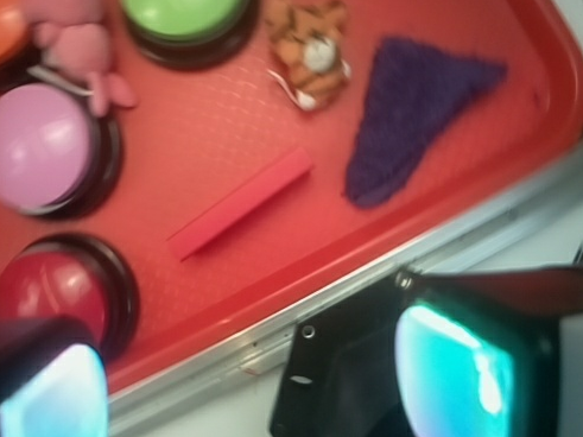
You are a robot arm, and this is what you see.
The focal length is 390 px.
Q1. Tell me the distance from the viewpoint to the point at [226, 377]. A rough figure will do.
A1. 23 cm, roughly.

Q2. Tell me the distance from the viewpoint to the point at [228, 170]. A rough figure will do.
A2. 24 cm, roughly.

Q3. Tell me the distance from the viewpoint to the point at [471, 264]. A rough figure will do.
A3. 23 cm, roughly.

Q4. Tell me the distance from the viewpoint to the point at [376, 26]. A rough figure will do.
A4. 24 cm, roughly.

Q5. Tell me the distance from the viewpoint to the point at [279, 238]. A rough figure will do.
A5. 24 cm, roughly.

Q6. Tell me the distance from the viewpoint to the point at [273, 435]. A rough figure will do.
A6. 22 cm, roughly.

